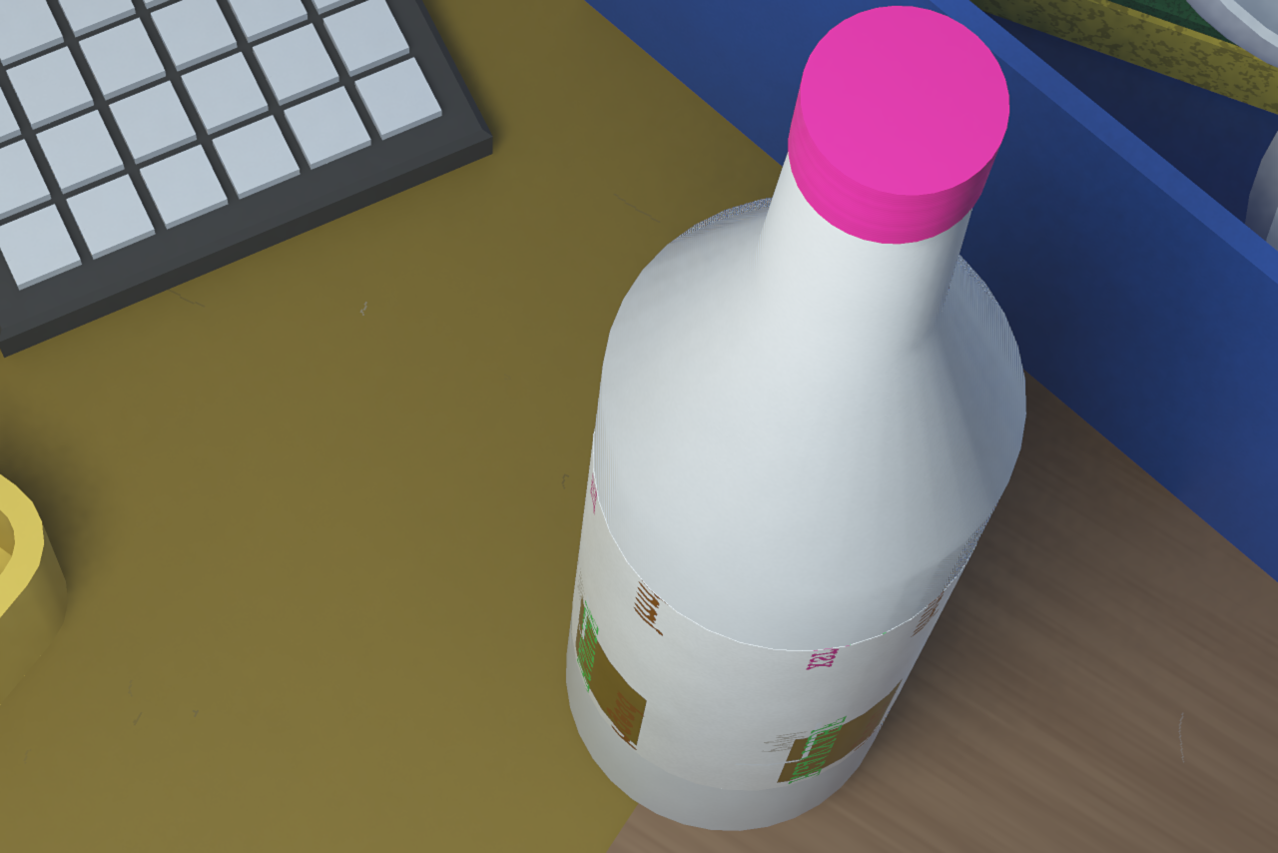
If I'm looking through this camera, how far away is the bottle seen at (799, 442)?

It's roughly 49.8cm from the lens.

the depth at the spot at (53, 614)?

About 69.5cm from the camera.

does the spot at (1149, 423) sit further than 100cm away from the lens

no

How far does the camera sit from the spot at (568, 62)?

The camera is 76.6cm from the spot at (568, 62).

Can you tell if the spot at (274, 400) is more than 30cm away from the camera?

yes

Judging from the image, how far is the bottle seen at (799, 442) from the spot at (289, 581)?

24.4cm

